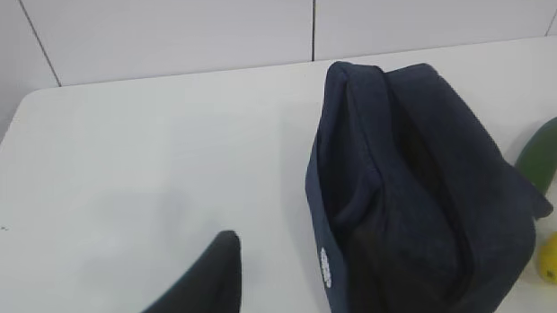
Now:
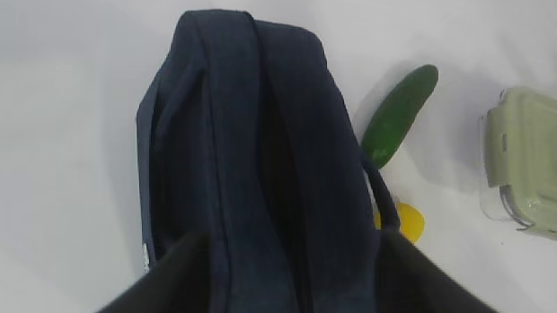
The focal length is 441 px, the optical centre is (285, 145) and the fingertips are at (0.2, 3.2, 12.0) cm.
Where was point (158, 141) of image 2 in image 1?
[322, 158]
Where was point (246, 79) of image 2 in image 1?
[378, 92]
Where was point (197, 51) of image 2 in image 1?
[340, 74]
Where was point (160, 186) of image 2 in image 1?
[327, 184]
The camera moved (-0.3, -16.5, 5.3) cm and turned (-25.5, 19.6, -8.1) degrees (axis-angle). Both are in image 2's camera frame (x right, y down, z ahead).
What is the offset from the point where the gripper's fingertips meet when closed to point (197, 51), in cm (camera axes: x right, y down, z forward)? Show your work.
Same point in image 1: (340, 74)
Lens distortion: small
Corrected for the turn = (340, 74) rotated by (25.5, -19.6, 8.1) degrees = (209, -165)
Disparity in y = -165 - 51 = -216 px
Pixels from centre = -165 - 145 = -310 px
Depth = (focal length × move down - pixels from centre × move ahead) / disparity = (441 × (-16.5) - (-310) × 5.3) / (-216) = (-7276.5 - (-1643)) / (-216) = -5633.5 / (-216) = 26.1 cm
Right of the camera = (x - centre x) × depth / focal length = (197 - 285) × 26.1 / 441 = -5.2 cm
Down from the camera = (y - centre y) × depth / focal length = (51 - 145) × 26.1 / 441 = -5.6 cm
Offset = (right, down, depth) - fingertips = (-5.2, -5.6, 26.1) - (0.2, 3.2, 12.0) = (-5.4, -8.8, 14.1) cm
Between the fingers? no
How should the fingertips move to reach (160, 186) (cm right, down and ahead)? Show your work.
Same point in image 1: (327, 184)
Lens distortion: small
Corrected for the turn = (327, 184) rotated by (25.5, -19.6, 8.1) degrees = (178, -28)
Disparity in y = -28 - 186 = -214 px
Pixels from centre = -28 - 145 = -173 px
Depth = (focal length × move down - pixels from centre × move ahead) / disparity = (441 × (-16.5) - (-173) × 5.3) / (-214) = (-7276.5 - (-916.9)) / (-214) = -6359.6 / (-214) = 29.7 cm
Right of the camera = (x - centre x) × depth / focal length = (160 - 285) × 29.7 / 441 = -8.4 cm
Down from the camera = (y - centre y) × depth / focal length = (186 - 145) × 29.7 / 441 = 2.8 cm
Offset = (right, down, depth) - fingertips = (-8.4, 2.8, 29.7) - (0.2, 3.2, 12.0) = (-8.6, -0.4, 17.7) cm
Between the fingers? no
